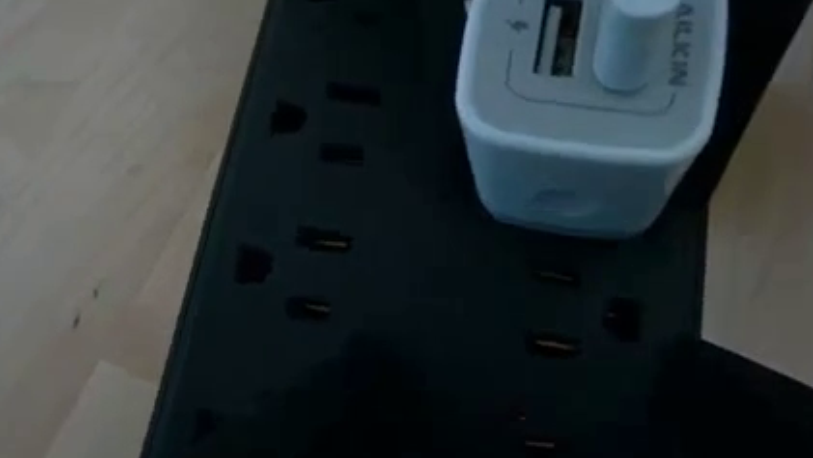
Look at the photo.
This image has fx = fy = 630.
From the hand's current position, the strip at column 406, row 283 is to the left.
